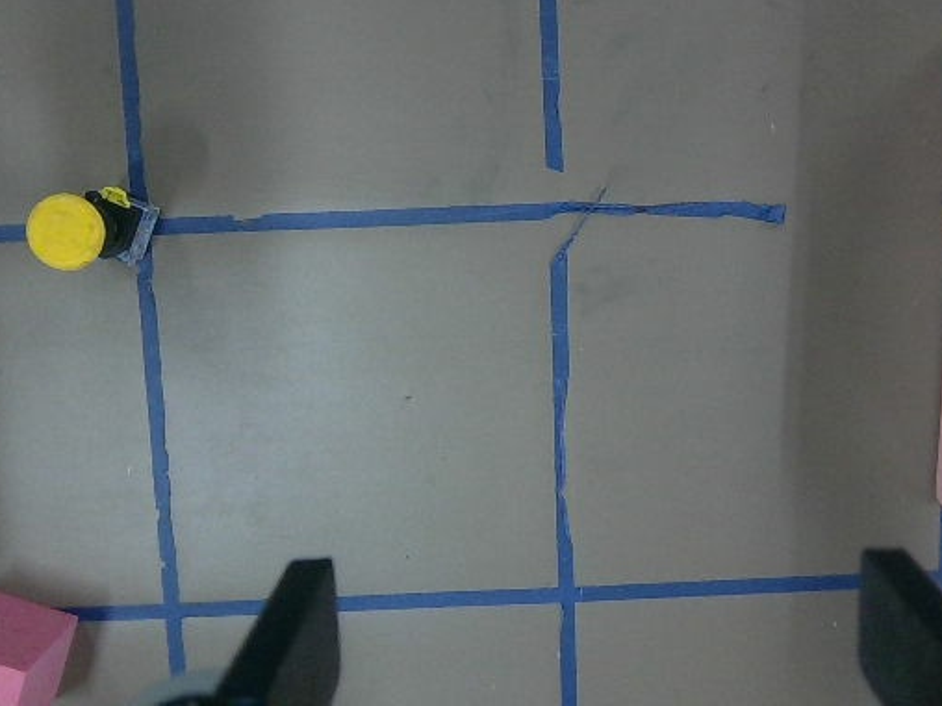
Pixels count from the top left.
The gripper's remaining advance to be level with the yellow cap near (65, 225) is 27.0 cm.
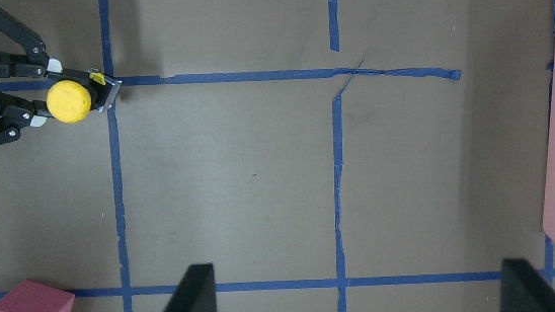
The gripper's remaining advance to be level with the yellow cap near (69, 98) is 25.8 cm.
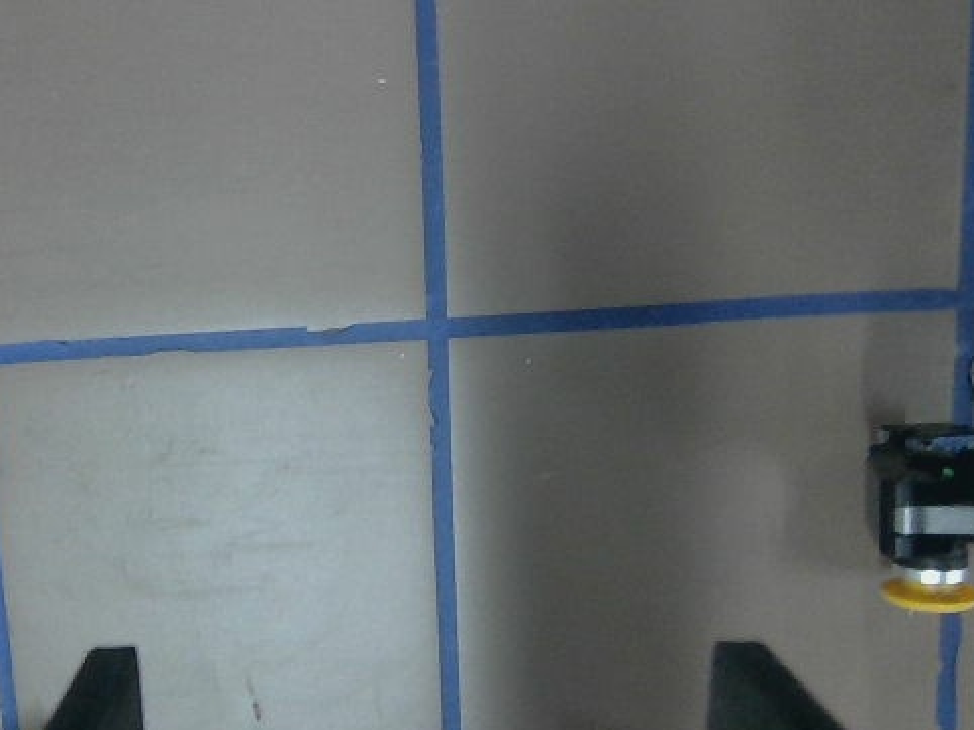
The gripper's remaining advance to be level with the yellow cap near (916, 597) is 24.9 cm.
